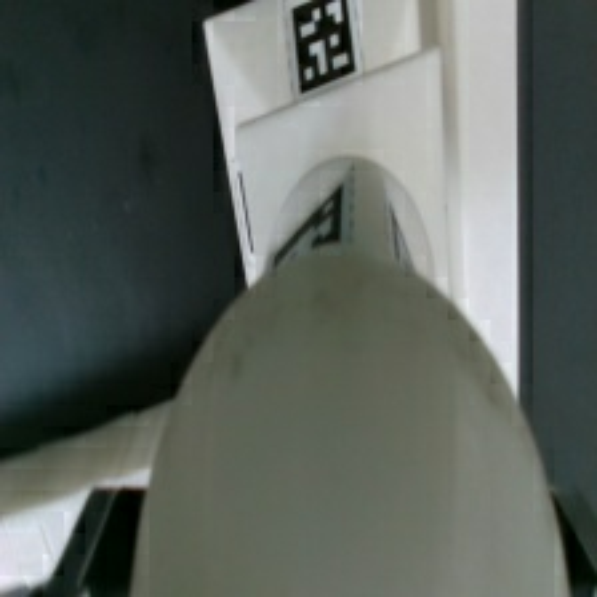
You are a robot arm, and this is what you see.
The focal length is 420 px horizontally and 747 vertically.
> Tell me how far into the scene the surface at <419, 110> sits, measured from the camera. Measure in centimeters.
11.5 cm
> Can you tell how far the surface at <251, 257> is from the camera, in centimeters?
17.9 cm
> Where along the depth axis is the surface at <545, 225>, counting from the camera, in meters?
0.187 m
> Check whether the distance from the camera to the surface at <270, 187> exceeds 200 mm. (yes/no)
no
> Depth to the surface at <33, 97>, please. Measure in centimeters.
17.3 cm
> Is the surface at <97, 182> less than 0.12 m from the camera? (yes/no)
no
